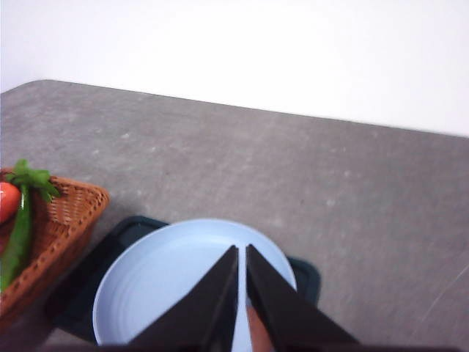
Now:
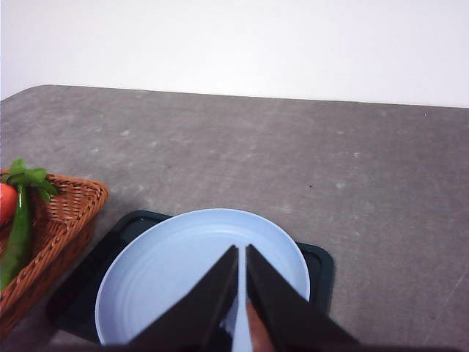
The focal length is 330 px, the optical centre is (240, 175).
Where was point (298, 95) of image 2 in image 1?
[295, 110]
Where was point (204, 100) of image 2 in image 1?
[203, 108]
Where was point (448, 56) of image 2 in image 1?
[439, 85]
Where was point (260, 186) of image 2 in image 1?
[254, 199]
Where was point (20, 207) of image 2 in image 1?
[22, 207]
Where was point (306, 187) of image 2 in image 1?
[298, 202]
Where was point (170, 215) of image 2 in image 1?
[166, 223]
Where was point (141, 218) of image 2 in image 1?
[139, 224]
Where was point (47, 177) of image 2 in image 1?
[50, 179]
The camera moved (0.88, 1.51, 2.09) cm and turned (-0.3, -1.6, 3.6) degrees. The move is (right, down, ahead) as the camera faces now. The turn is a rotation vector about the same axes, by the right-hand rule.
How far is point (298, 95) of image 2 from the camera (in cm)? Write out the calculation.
In image 1: (295, 110)
Lens distortion: small
Corrected for the turn = (295, 110) rotated by (0.3, 1.6, -3.6) degrees = (300, 104)
Shift in y = 104 − 95 = 9 px, too small to triangulate
Estimated depth ≈ 69.2 cm
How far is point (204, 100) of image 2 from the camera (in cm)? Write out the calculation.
In image 1: (203, 108)
Lens distortion: small
Corrected for the turn = (203, 108) rotated by (0.3, 1.6, -3.6) degrees = (208, 109)
Shift in y = 109 − 100 = 9 px, too small to triangulate
Estimated depth ≈ 72.5 cm
